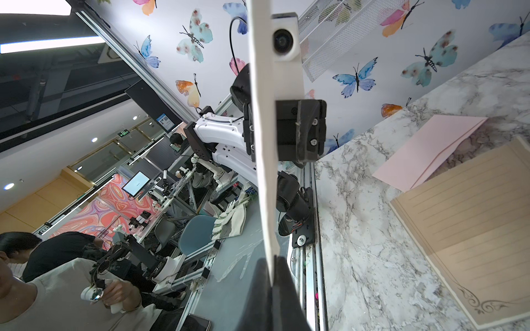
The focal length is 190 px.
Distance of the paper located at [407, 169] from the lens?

It's roughly 0.44 m from the lens.

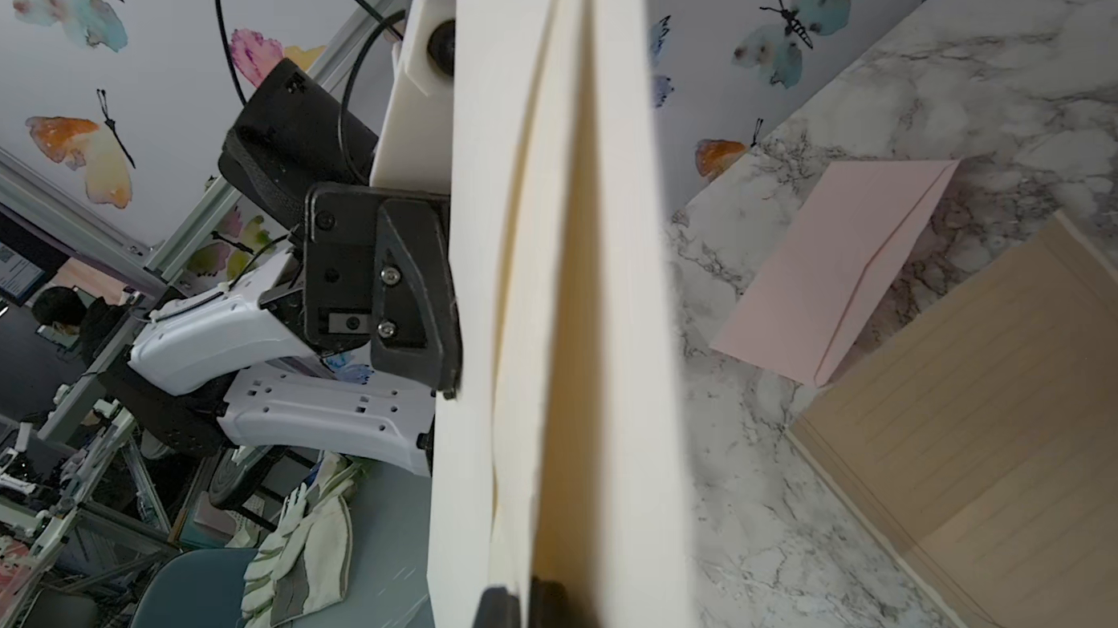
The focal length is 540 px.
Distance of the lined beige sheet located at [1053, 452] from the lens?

It's roughly 0.31 m from the lens.

